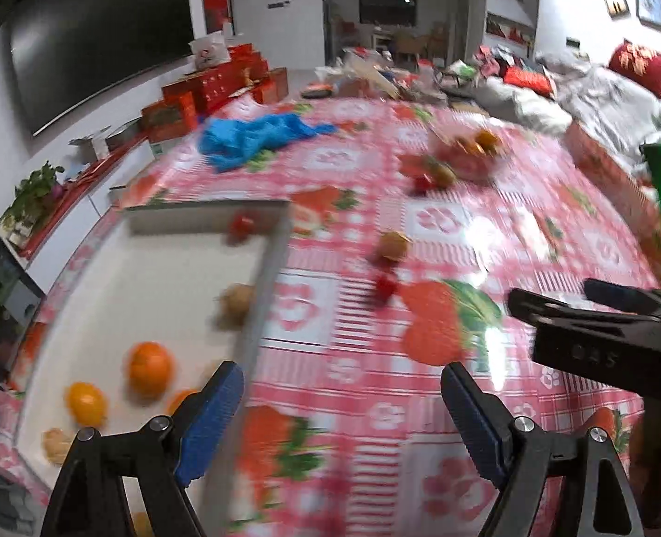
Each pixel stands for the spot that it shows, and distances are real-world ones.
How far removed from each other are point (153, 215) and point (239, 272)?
13.7 cm

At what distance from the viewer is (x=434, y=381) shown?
0.170 m

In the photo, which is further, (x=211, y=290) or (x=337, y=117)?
(x=337, y=117)

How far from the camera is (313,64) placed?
359.4cm

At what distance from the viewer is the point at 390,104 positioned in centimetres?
55.2

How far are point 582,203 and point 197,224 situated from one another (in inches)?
21.29

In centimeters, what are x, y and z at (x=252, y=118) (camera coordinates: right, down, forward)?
(-16.3, -31.3, 52.8)

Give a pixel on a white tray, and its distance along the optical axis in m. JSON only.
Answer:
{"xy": [153, 267], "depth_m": 0.248}

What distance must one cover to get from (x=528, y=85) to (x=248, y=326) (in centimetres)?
249.1

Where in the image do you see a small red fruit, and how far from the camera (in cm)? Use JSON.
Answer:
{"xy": [242, 223], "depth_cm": 25.4}

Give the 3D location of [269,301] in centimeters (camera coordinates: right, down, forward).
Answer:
(-4.4, 2.3, 20.0)

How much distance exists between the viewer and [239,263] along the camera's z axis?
0.244 meters

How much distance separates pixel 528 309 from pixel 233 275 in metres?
0.219

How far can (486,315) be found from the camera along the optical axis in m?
0.201

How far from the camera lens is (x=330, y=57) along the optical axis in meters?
3.747

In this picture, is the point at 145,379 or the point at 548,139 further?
the point at 548,139

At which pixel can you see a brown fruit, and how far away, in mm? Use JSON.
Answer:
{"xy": [236, 302], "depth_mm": 190}

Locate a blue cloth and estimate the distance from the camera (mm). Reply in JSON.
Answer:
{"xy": [255, 139], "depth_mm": 382}

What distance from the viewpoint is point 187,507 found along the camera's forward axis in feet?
0.136

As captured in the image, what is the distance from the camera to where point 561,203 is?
1.022ft

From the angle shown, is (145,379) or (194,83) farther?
(194,83)
